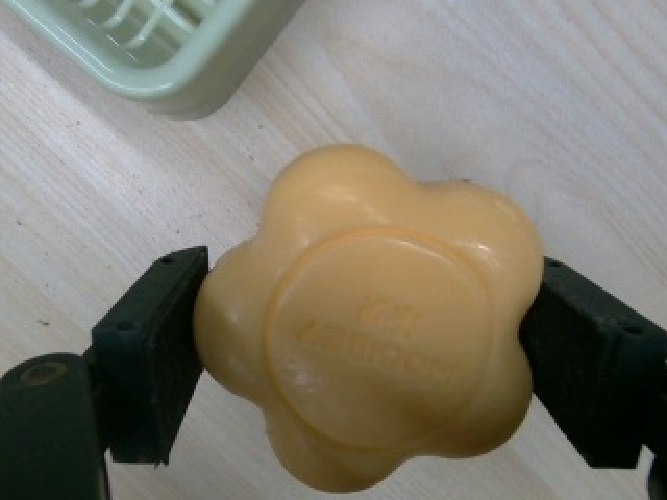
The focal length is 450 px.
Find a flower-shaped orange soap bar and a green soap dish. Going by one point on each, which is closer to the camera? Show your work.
Flower-shaped orange soap bar: pixel (361, 307), depth ≈ 7.1 cm
Green soap dish: pixel (192, 51), depth ≈ 11.8 cm
Comparison: 7.1 < 11.8
Closer: flower-shaped orange soap bar
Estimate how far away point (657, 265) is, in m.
0.153
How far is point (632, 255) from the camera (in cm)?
15.2
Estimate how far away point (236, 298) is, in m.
0.077
